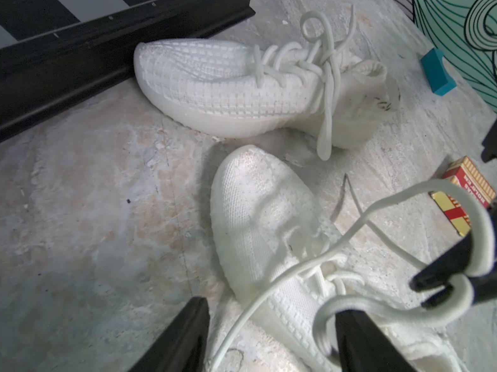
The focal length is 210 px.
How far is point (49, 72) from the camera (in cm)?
13.2
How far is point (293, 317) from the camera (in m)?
0.14
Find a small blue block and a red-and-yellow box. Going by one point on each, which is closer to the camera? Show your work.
Small blue block: pixel (440, 80), depth ≈ 36.8 cm
Red-and-yellow box: pixel (462, 174), depth ≈ 29.0 cm
Compare the depths: 29.0 < 36.8
Closer: red-and-yellow box
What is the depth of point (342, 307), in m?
0.09
